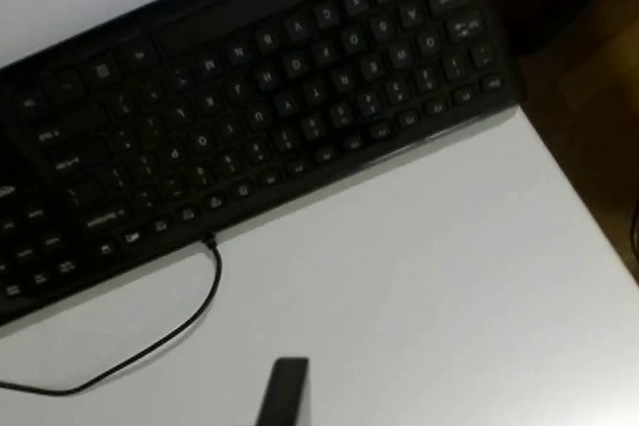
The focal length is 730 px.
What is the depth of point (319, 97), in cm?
42.8
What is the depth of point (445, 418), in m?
0.540
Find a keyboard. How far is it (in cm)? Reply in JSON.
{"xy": [313, 60], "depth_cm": 42.3}
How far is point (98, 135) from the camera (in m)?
0.426
